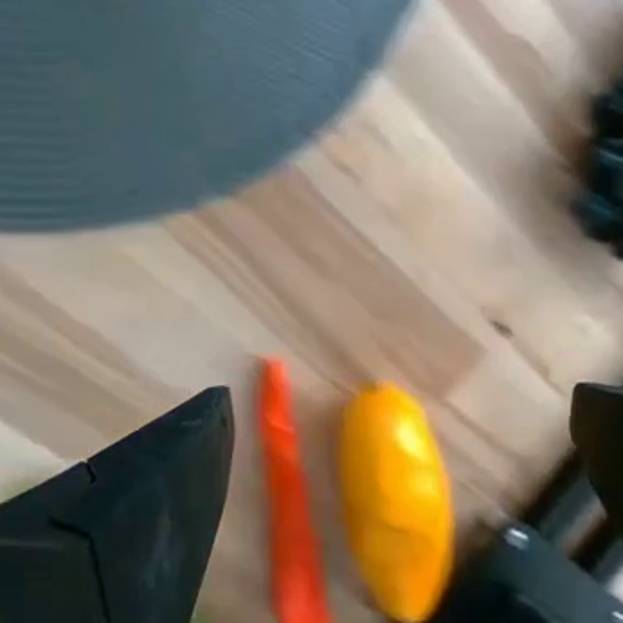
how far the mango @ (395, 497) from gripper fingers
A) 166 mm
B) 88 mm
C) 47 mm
A)
